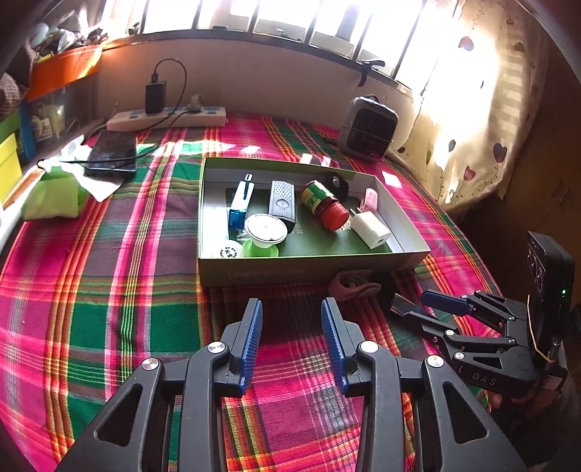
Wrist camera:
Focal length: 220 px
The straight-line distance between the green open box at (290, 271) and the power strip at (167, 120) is 38.8 cm.
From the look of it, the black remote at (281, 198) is 22.6 cm from the camera.
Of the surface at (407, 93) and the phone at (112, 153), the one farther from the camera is the surface at (407, 93).
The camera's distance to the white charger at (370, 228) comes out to 23.9 cm.
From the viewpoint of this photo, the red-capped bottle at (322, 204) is 23.4 cm away.
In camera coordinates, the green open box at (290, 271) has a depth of 17.2 cm.
